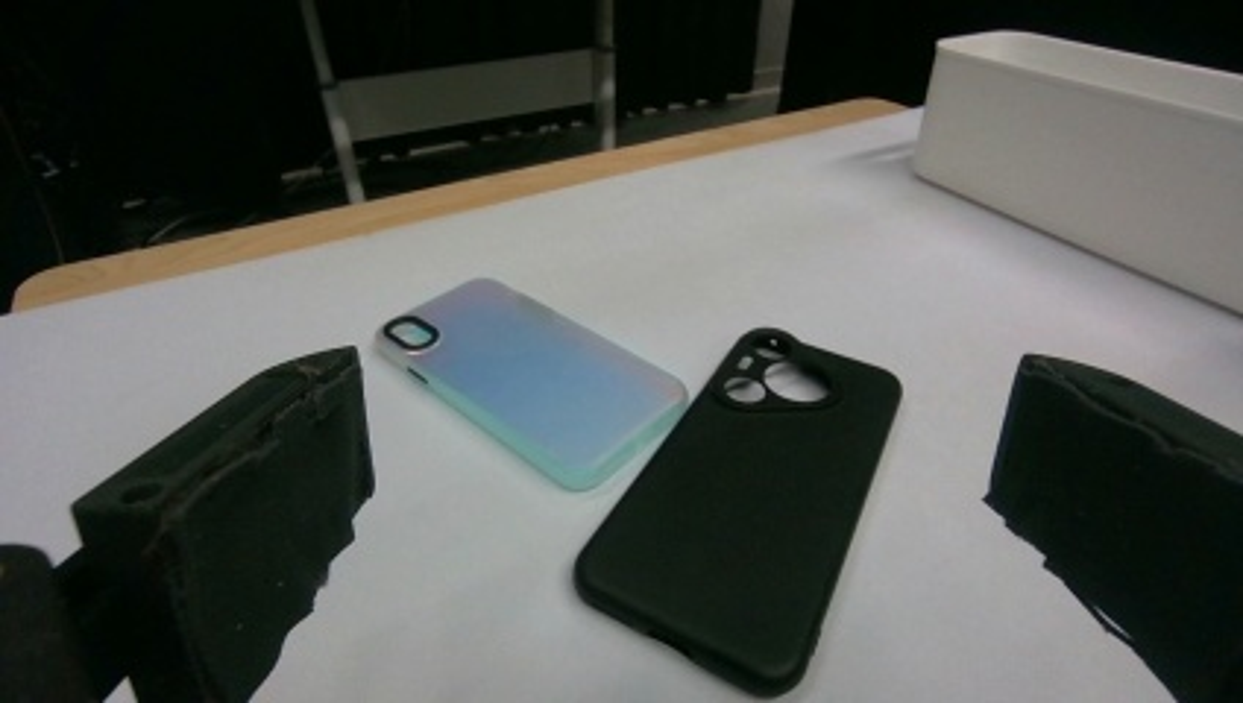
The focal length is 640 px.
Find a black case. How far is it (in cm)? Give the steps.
Pixel: (749, 499)
Opposite edges: (658, 451), (849, 547)
Size in pixels = √((849 − 658)² + (547 − 451)²) = 214 px
Physical size ≈ 7.5 cm
Distance = focal length × physical size / size in pixels = 640 × 7.5 / 214 = 22.4 cm
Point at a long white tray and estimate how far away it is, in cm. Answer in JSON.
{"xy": [1089, 162], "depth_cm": 37.9}
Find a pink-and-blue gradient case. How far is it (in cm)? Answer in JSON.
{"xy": [535, 379], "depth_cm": 28.9}
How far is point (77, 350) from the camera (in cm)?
30.9
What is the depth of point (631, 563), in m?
0.21
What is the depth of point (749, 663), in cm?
18.1
